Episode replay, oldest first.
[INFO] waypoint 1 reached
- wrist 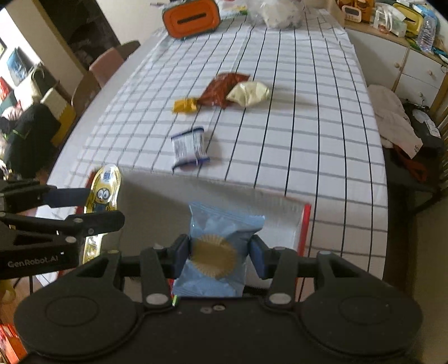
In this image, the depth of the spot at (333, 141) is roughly 12.3 inches.
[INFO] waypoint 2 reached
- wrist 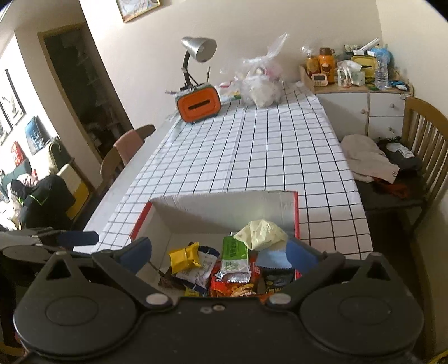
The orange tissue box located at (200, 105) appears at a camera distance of 33.7 inches.
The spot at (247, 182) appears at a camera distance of 20.5 inches.
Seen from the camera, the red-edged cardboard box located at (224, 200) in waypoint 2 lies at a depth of 14.2 inches.
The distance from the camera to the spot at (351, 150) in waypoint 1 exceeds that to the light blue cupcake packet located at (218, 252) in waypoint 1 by 6.7 inches.
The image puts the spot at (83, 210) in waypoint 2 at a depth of 69.8 inches.
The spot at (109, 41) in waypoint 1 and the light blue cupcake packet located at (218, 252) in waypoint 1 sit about 139.2 inches from each other.
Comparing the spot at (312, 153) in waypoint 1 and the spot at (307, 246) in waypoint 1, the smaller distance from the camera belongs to the spot at (307, 246) in waypoint 1.
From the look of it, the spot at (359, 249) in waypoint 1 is 9.2 inches from the camera.
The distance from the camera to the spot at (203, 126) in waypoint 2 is 34.0 inches.
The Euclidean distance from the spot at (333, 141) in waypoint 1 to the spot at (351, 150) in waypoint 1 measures 1.4 inches.
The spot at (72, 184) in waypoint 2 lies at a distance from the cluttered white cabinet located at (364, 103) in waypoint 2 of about 94.8 inches.
